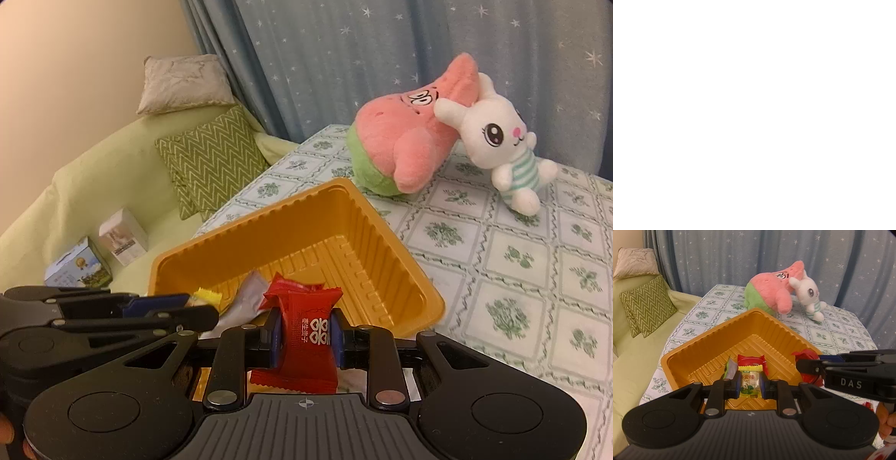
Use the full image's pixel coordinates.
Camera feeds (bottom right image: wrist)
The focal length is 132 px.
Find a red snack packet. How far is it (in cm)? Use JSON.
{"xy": [750, 361], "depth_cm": 26.8}
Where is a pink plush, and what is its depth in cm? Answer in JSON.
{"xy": [772, 288], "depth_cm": 36.6}
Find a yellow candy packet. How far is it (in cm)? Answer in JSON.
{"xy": [750, 382], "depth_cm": 13.4}
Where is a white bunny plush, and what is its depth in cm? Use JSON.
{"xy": [807, 295], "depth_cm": 38.5}
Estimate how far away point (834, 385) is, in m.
0.102
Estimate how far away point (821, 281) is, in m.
0.560
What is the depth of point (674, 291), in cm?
91.2
